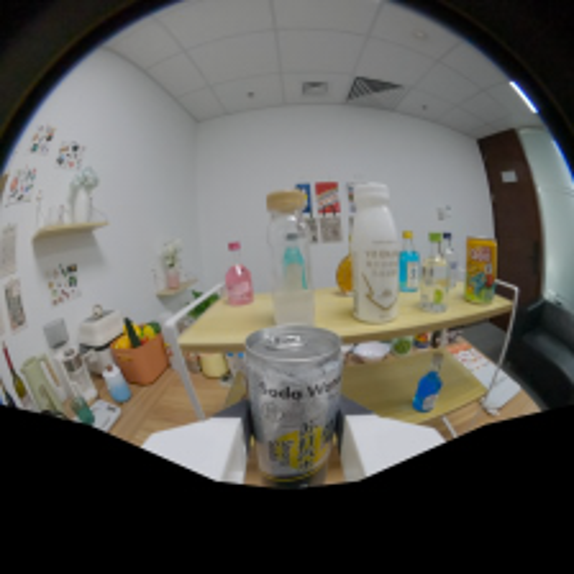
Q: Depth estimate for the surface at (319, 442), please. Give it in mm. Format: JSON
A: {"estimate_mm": 103}
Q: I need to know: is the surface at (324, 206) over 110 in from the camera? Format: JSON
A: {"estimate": false}
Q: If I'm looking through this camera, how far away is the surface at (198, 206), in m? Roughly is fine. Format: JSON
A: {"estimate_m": 1.94}
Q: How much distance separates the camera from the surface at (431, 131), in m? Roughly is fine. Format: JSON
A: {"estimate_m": 1.63}
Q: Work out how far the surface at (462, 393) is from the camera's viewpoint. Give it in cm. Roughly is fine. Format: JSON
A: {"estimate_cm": 26}
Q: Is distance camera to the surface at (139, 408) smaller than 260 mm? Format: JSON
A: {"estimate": false}
